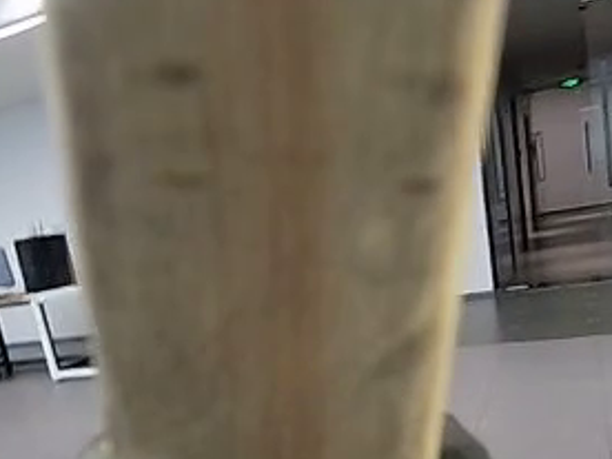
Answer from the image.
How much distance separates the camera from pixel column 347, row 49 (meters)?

0.05 m

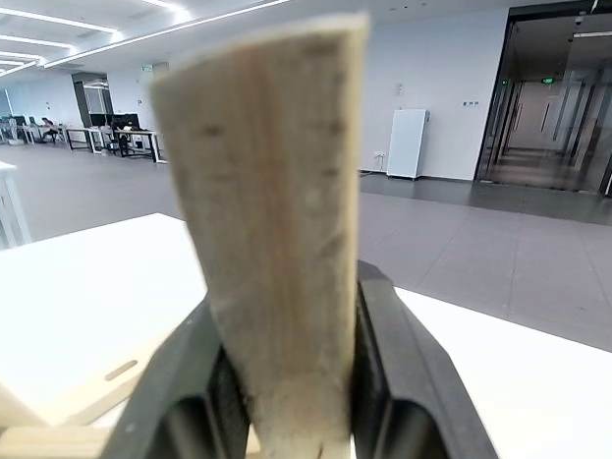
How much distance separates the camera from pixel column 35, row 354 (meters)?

0.32 m

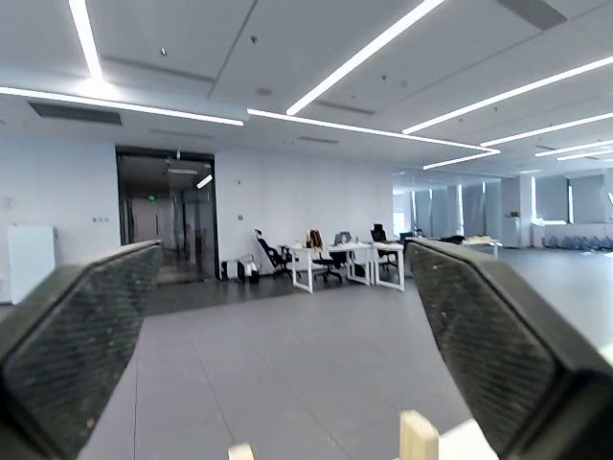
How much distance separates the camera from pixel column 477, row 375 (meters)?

0.06 m

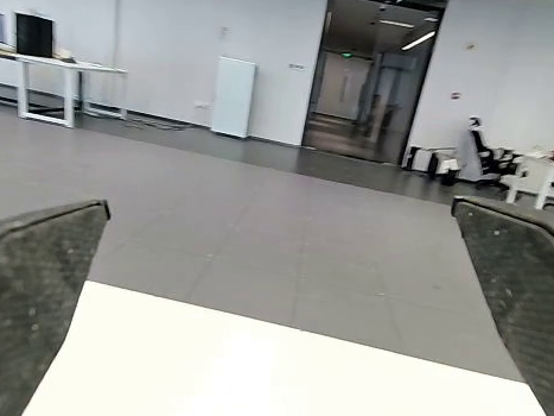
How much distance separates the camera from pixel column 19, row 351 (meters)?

0.07 m

